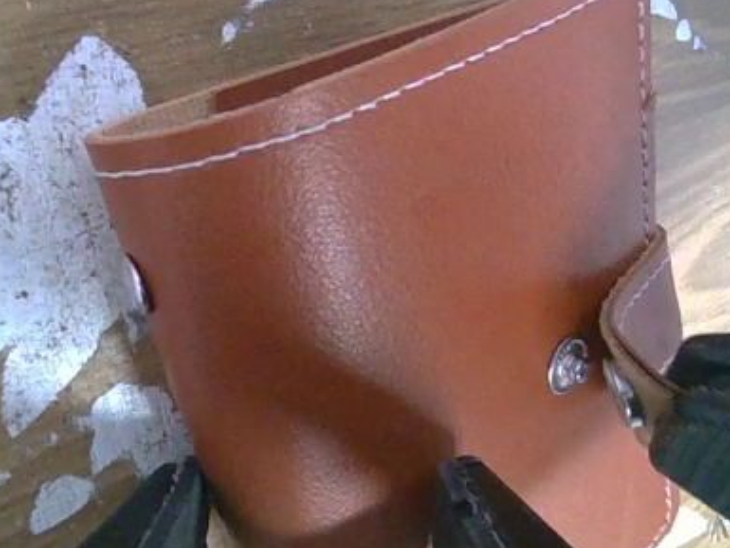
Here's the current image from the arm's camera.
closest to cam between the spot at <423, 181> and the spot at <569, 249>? the spot at <423, 181>
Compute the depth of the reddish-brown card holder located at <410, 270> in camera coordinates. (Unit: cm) approximately 8.5 cm
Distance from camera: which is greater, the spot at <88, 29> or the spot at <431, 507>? the spot at <431, 507>
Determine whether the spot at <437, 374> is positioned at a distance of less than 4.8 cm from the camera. nope
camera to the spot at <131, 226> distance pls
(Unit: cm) approximately 7.4 cm
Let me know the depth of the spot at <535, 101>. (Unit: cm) approximately 9.1 cm
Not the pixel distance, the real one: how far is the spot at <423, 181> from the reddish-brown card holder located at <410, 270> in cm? approximately 1.0 cm
